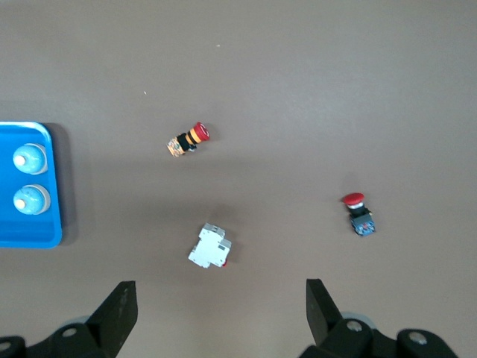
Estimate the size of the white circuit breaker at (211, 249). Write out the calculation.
Real span ≈ 8.4 cm
Edge pixels: (203, 267), (221, 229)
Span in pixels = √((221 − 203)² + (267 − 229)²) = 42 px
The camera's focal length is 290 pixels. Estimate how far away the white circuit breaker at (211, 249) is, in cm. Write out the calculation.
Depth = focal length × real span / span in pixels = 290 × 8.4 / 42 = 58.0 cm
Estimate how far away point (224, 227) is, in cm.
59.4
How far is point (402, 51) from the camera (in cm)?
50.6
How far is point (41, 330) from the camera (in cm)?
68.2
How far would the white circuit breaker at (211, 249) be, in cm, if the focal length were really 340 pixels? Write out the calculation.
Depth = focal length × real span / span in pixels = 340 × 8.4 / 42 = 68.0 cm
